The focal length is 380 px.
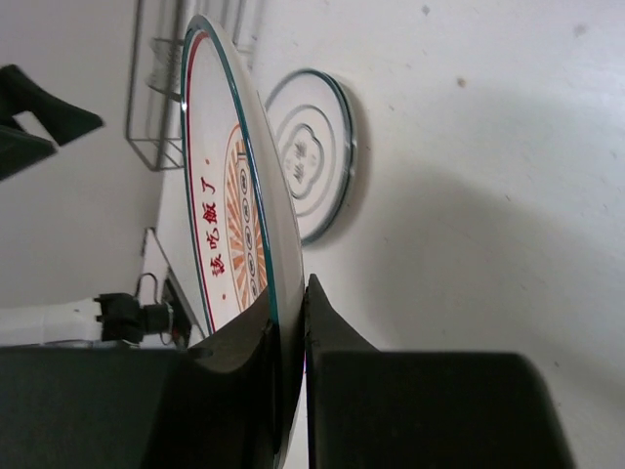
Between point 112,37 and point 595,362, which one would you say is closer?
point 595,362

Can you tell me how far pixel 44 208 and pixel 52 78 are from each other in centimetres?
28.9

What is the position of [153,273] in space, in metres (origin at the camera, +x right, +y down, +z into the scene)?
(-0.397, 0.082, 0.951)

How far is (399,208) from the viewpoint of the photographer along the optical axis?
31.6cm

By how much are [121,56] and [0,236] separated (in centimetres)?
48.5

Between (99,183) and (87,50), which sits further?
(99,183)

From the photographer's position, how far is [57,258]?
3.077ft

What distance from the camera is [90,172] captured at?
2.901ft

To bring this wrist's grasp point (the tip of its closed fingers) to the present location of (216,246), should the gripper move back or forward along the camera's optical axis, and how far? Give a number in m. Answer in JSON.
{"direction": "forward", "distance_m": 0.109}

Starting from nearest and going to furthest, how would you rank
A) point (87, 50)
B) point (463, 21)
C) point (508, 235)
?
point (508, 235) < point (463, 21) < point (87, 50)

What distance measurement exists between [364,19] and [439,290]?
255 millimetres

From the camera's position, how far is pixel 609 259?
19.9cm

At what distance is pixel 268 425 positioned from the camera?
8.4cm

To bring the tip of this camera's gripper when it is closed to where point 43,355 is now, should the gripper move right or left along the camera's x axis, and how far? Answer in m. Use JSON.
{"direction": "left", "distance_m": 0.018}

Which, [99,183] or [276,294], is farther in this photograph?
[99,183]

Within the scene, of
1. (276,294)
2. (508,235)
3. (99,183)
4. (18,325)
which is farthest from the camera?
(99,183)

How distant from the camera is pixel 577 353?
0.690ft

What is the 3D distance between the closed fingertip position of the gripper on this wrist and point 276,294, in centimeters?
4.6

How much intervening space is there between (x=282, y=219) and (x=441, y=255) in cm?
20.5

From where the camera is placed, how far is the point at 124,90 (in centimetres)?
83.9

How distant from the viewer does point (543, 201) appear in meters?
0.225

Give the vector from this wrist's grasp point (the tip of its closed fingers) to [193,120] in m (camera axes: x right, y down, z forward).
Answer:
(-0.064, -0.087, 0.076)

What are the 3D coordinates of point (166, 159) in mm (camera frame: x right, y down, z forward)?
(-344, -190, 897)

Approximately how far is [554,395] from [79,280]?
1083 mm

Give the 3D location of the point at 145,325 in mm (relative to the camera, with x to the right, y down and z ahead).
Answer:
(-325, 167, 742)

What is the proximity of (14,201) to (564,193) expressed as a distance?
39.71 inches

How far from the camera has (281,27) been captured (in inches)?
18.48
